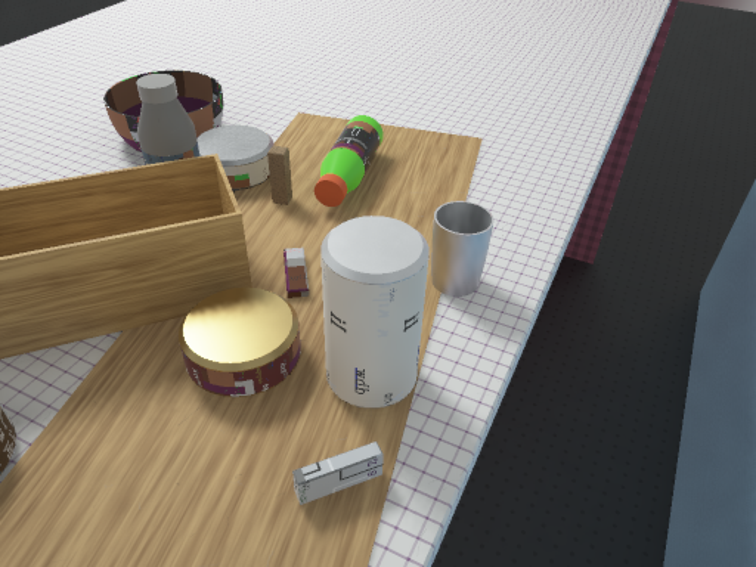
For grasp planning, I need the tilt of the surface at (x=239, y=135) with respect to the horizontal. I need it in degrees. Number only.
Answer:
0
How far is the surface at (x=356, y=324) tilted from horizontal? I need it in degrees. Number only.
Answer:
90
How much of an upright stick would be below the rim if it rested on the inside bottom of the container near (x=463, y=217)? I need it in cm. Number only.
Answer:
6.2
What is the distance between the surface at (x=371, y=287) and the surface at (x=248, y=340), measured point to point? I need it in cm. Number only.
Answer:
12.1
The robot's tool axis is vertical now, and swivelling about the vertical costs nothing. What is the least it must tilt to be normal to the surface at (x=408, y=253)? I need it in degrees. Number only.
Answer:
0
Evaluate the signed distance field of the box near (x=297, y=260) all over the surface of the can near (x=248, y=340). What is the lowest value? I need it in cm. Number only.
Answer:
2.7
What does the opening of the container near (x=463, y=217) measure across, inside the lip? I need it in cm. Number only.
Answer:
4.4
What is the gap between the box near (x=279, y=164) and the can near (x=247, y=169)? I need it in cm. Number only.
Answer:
2.5
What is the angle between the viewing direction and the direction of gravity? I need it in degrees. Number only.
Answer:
49
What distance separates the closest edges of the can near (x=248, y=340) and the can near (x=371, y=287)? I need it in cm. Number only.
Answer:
2.2
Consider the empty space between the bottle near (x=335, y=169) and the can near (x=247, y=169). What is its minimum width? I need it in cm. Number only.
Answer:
5.6
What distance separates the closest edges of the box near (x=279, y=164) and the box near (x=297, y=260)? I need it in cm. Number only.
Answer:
8.2
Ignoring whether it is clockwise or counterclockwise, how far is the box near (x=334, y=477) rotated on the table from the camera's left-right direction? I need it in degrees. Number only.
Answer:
23
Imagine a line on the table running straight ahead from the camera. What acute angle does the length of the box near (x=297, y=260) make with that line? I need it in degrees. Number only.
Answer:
11
